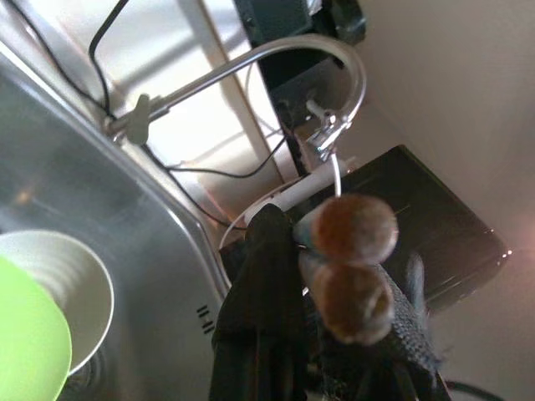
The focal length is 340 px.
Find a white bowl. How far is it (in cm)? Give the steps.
Pixel: (75, 292)
Opposite edges: (35, 229), (101, 344)
Span in the image = sqrt((101 - 35)^2 + (344 - 229)^2) = 133 px
Real span: about 14.9 cm
Distance = focal length * real span / span in the image = 340 * 14.9 / 133 = 38.1 cm
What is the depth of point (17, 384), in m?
0.309
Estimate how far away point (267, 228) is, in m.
0.082
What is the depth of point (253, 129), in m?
0.669
